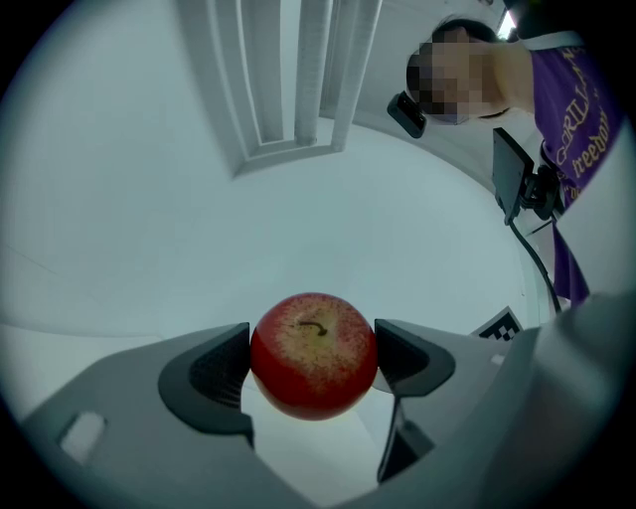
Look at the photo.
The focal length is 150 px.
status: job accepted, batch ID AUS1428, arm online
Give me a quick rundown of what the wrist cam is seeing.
The gripper is holding a red apple between its two dark fingertips, with plain white surfaces behind it. A person in a purple shirt with yellow lettering is at the upper right, near a dark device on a mount. A black-and-white checkered marker is partly visible at the lower right.
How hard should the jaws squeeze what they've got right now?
Gently, just enough to avoid bruising it.
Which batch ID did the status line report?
AUS1428
Is the apple located at [315, 353] less than 3 cm away from where the picture was taken?
no
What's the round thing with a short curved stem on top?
An apple.
